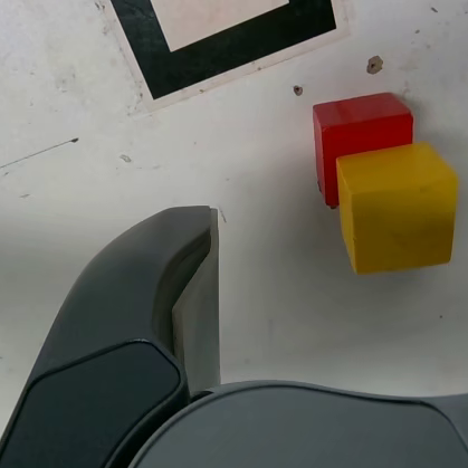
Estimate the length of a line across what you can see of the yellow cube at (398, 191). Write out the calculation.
Real size ~ 5.4 cm
Endpoints: (393, 148), (407, 268)
Size in pixels = sqrt((407 - 393)**2 + (268 - 148)**2) = 121 px
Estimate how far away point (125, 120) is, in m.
0.24
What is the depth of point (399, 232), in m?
0.18
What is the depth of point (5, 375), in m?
0.37
